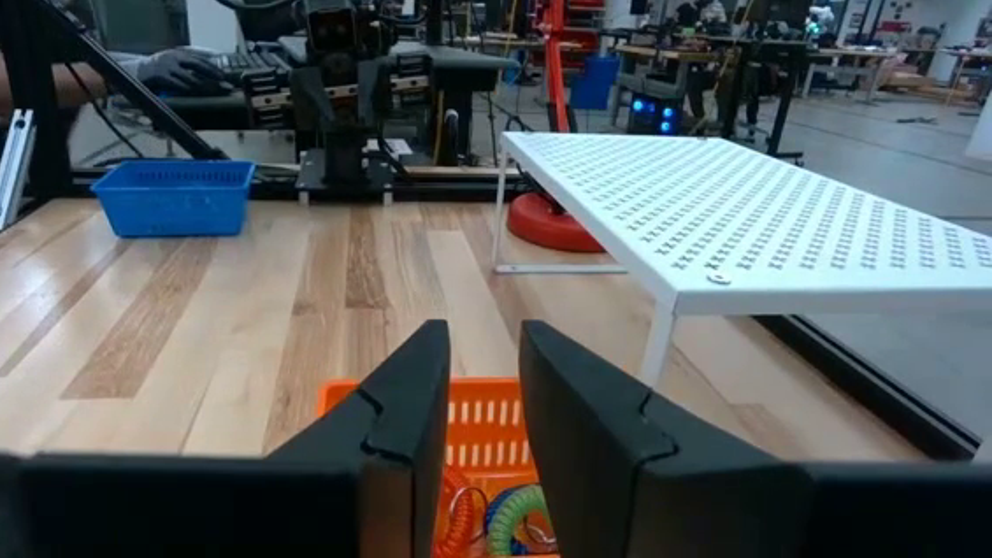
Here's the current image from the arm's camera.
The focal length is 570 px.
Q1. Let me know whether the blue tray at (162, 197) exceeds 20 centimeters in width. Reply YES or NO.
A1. NO.

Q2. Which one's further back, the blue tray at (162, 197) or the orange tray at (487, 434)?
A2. blue tray

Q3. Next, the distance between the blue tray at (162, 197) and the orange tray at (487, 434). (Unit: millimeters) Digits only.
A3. 437

